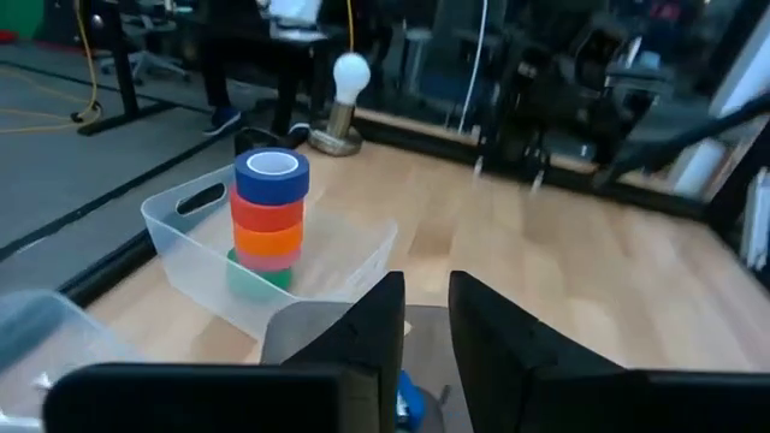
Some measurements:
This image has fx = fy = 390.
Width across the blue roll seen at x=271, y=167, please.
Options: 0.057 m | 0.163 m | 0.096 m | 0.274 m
0.057 m
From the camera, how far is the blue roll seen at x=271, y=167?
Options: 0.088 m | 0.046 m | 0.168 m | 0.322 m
0.322 m
